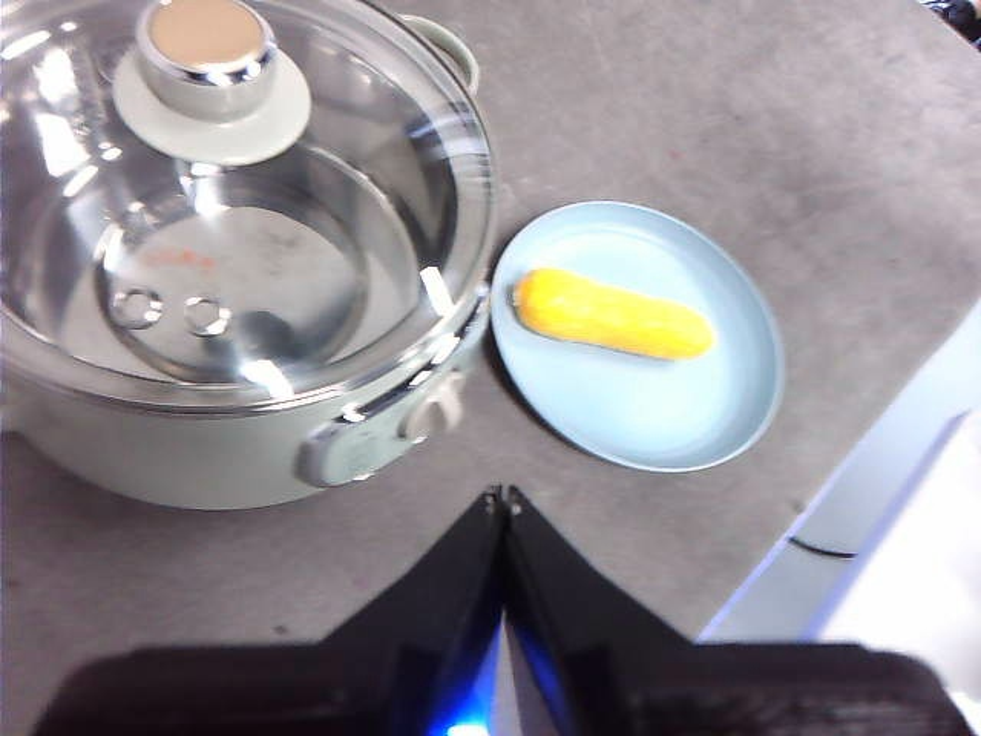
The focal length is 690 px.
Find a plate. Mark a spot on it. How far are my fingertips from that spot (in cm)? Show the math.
Where the fingertips would meet: pixel (501, 509), depth ≈ 13.3 cm
Plate: pixel (641, 413), depth ≈ 44.8 cm
Ahead = object depth − fingertip depth = 44.8 − 13.3 = 31.5 cm
Right of the fingertips ≈ 9.0 cm
Down from the fingertips ≈ 0.2 cm
Distance = √(ahead² + right² + down²) = √(31.5² + 9.0² + 0.2²) = 32.8 cm
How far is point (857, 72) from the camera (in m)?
0.683
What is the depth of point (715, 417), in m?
0.455
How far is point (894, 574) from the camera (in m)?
0.471
